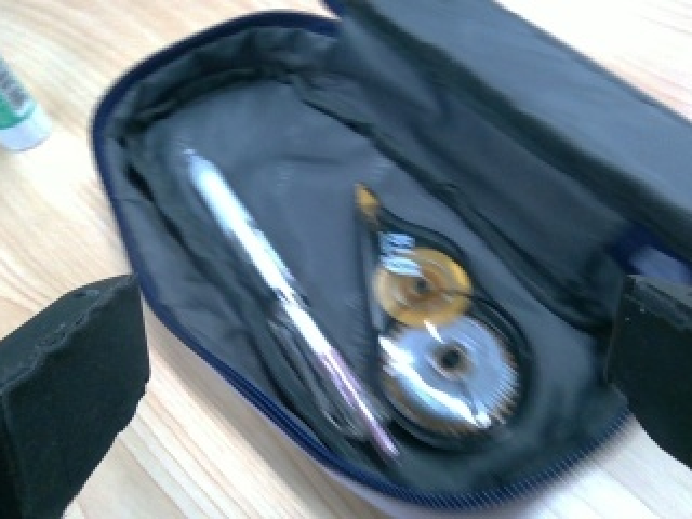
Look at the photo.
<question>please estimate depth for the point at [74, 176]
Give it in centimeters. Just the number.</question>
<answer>22.4</answer>
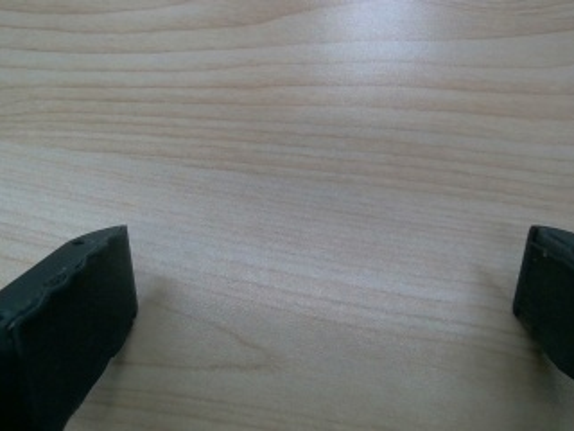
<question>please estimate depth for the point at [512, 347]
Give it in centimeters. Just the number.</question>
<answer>9.2</answer>
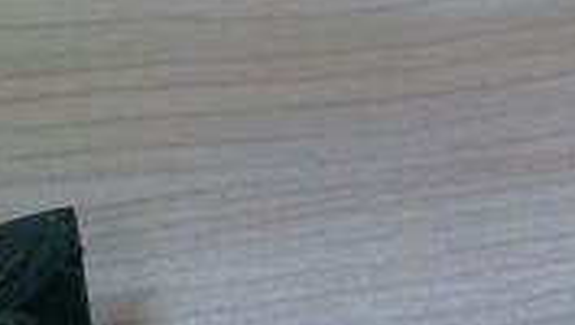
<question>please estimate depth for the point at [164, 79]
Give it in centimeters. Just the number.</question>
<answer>12.1</answer>
